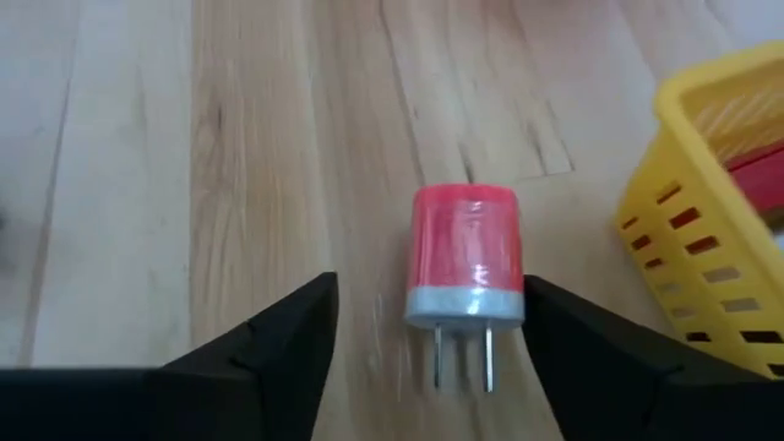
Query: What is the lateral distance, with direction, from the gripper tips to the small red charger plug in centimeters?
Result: Right by 0.7cm
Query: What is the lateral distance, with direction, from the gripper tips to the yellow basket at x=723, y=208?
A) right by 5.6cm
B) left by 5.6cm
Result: A) right by 5.6cm
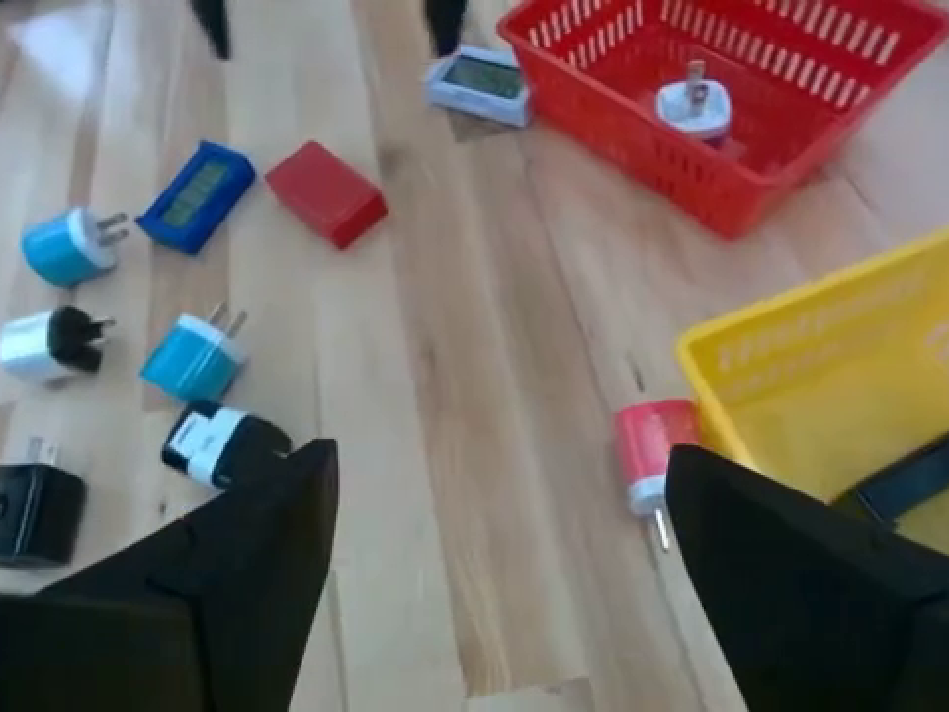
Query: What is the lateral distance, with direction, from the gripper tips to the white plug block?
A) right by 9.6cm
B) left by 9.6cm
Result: A) right by 9.6cm
